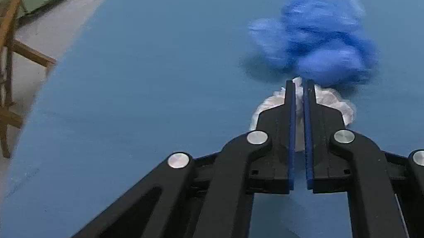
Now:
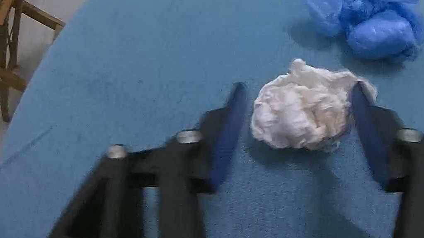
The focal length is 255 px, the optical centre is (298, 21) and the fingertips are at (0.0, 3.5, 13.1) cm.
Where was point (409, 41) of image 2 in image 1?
[354, 68]
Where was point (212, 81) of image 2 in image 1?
[177, 115]
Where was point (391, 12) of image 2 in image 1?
[337, 41]
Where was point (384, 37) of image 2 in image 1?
[328, 66]
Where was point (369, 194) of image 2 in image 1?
[323, 213]
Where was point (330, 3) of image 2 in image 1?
[277, 38]
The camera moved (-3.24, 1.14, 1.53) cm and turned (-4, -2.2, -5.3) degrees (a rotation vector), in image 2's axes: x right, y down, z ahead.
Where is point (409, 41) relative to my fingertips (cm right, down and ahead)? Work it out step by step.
Same point in image 1: (354, 68)
Lens distortion: too large to triangulate
Estimated depth ≈ 17.1 cm
Right of the camera ≈ 8.0 cm
Down from the camera ≈ 1.4 cm
Offset = (right, down, depth) − fingertips = (8.0, 1.4, 17.1) − (0.0, 3.5, 13.1) = (8.0, -2.1, 4.0) cm
Is that point where the fingertips would close? no
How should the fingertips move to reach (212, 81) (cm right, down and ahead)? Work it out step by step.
Same point in image 1: (177, 115)
Lens distortion: too large to triangulate
Estimated depth ≈ 15.4 cm
Right of the camera ≈ -5.5 cm
Down from the camera ≈ 3.8 cm
Offset = (right, down, depth) − fingertips = (-5.5, 3.8, 15.4) − (0.0, 3.5, 13.1) = (-5.5, 0.3, 2.3) cm
Is that point where the fingertips would close? no
